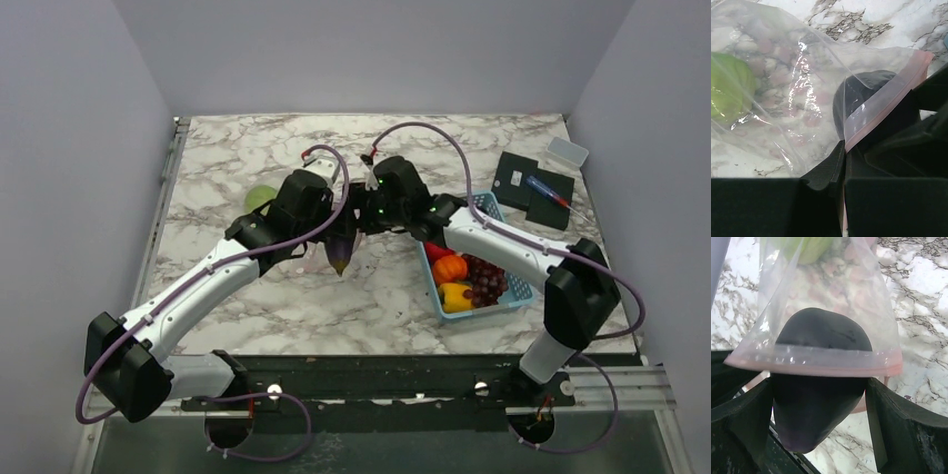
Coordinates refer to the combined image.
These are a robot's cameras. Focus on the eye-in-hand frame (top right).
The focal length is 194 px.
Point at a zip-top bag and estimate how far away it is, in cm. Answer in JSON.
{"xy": [785, 69], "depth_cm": 32.5}
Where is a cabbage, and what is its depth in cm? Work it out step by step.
Pixel: (721, 91)
Edge pixels: (726, 54), (726, 127)
Apparent size = 127 - 54 = 73 px
Physical size ≈ 12.0 cm
Distance = focal length · physical size / apparent size = 194 · 12.0 / 73 = 31.9 cm
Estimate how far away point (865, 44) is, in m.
0.332
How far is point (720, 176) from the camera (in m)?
0.323
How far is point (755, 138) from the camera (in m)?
0.323
